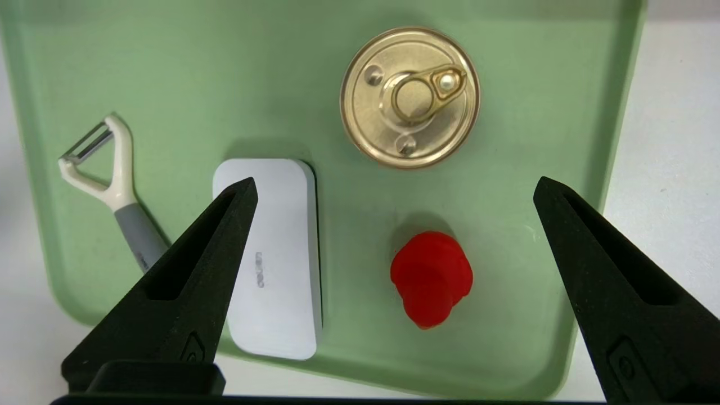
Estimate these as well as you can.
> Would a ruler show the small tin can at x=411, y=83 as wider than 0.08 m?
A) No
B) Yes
A
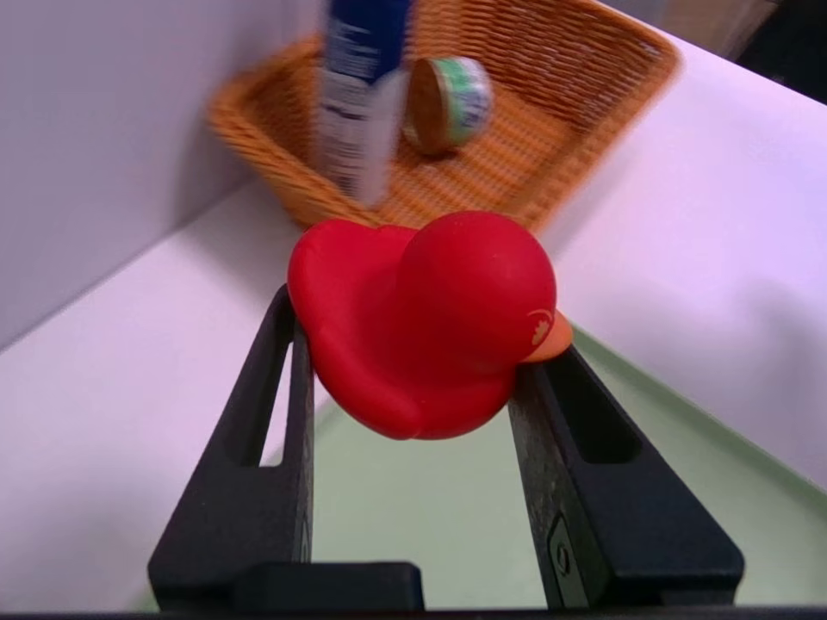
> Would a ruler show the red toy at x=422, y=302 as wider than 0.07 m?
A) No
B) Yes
A
